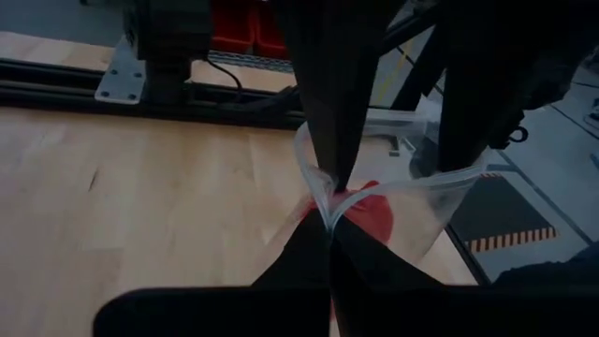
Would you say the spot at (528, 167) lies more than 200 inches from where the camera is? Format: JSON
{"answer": false}
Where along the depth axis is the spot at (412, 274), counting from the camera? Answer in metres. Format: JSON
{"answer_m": 0.062}
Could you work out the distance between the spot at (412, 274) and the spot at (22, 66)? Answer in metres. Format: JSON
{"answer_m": 0.520}
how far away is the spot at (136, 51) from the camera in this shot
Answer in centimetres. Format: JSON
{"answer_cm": 34.6}
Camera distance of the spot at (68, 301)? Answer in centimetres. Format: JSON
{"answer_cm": 23.2}
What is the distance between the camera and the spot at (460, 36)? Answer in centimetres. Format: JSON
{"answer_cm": 12.7}
